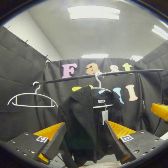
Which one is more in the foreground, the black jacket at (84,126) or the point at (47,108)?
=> In the depth comparison of the black jacket at (84,126) and the point at (47,108), the closer one is the black jacket at (84,126).
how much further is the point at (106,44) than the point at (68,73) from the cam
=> Relative to the camera, the point at (106,44) is deeper than the point at (68,73) by 90.2cm.
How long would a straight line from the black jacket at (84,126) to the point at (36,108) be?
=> Measured in 3D, the distance from the black jacket at (84,126) to the point at (36,108) is 44.6cm.
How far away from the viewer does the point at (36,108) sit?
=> Measured from the camera, the point at (36,108) is 46.5cm away.
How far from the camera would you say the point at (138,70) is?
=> Measured from the camera, the point at (138,70) is 36.5cm away.
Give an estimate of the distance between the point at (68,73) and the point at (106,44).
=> The distance from the point at (68,73) to the point at (106,44) is 192.8cm.
